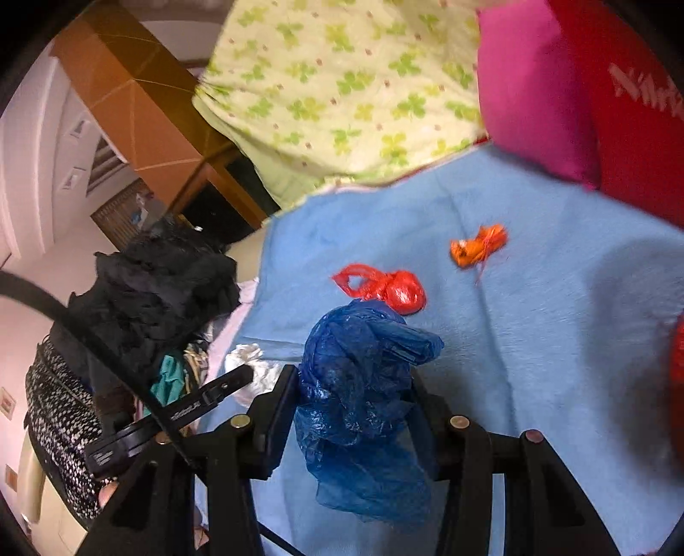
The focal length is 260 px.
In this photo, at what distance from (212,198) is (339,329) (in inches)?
41.90

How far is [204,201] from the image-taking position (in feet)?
3.05

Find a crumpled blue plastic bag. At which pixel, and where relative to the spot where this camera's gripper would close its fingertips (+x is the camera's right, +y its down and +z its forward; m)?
(364, 385), offset (0.006, -0.001, -0.022)

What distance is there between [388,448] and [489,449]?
0.07 m

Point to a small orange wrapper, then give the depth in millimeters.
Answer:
(477, 248), 269 millimeters

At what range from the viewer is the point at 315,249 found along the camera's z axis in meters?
0.61

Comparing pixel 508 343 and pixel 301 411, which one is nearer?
pixel 301 411

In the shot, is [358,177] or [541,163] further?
[358,177]

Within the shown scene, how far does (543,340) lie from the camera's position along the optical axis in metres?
0.18

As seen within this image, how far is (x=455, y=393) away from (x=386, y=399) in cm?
12.9

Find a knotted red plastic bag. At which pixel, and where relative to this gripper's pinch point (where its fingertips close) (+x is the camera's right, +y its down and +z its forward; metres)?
(389, 291), offset (0.045, -0.047, 0.154)

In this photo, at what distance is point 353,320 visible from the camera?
123 mm

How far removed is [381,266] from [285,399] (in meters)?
0.33

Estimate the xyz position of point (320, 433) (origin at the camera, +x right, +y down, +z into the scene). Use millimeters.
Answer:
(-12, 59, 106)

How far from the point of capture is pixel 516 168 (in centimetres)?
36.5

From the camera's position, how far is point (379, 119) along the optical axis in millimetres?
704

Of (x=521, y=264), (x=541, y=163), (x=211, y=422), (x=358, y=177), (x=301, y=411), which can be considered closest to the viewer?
(x=301, y=411)

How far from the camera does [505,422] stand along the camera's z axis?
159 millimetres

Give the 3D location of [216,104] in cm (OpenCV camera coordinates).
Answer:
(-54.0, -81.3, 75.0)

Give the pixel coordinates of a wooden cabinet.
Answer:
(137, 111)

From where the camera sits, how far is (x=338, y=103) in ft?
2.34
